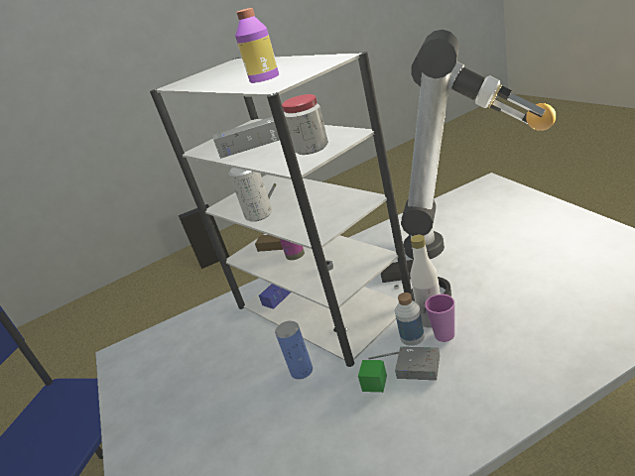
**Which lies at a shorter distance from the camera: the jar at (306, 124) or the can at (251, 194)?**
jar

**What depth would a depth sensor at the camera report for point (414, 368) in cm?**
104.3

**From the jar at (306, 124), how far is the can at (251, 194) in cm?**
23.2

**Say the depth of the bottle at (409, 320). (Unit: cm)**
110.0

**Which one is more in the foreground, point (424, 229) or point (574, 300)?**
point (574, 300)

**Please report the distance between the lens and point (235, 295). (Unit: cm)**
140.0

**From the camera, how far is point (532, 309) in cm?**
113.8

